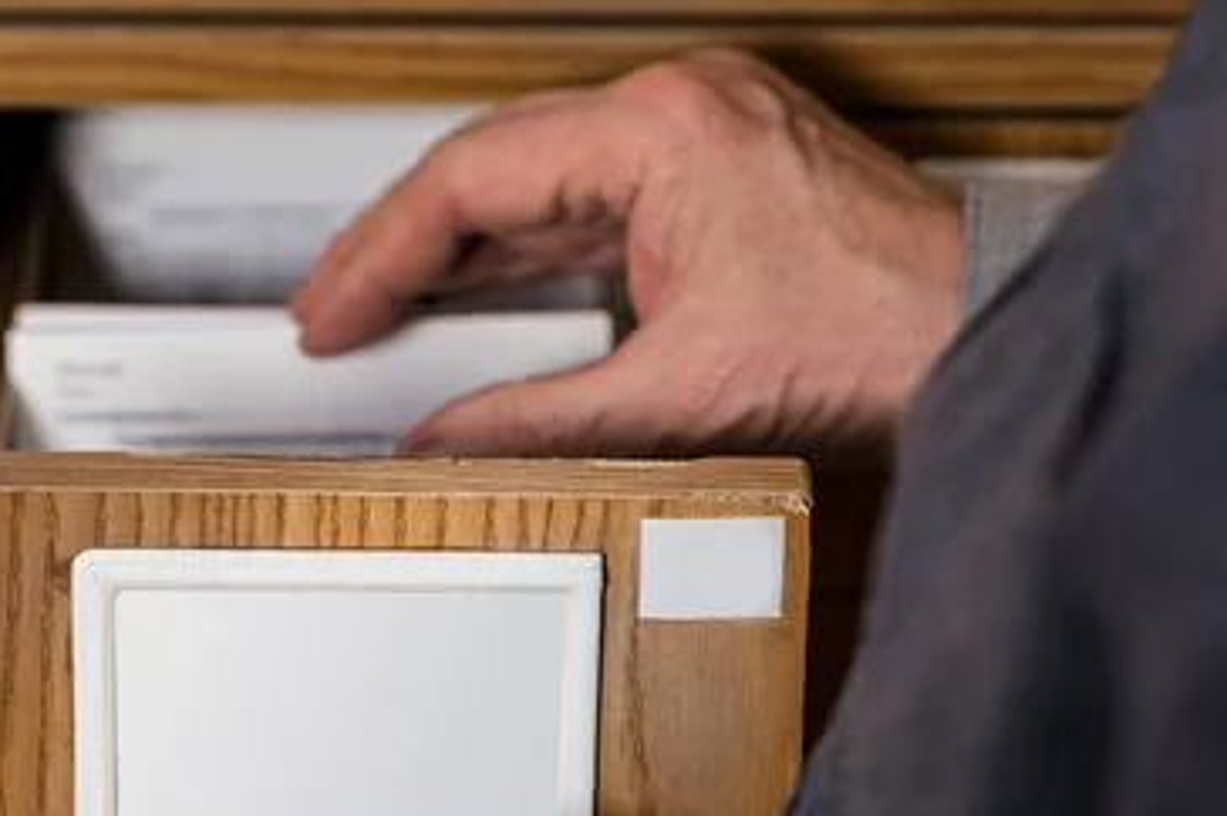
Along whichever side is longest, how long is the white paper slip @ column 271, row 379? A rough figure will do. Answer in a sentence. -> It's about 13 cm long.
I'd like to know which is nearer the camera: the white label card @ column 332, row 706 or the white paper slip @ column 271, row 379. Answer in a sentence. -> The white label card is closest.
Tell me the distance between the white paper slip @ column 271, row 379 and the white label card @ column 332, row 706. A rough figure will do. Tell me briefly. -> Somewhere around 15 cm.
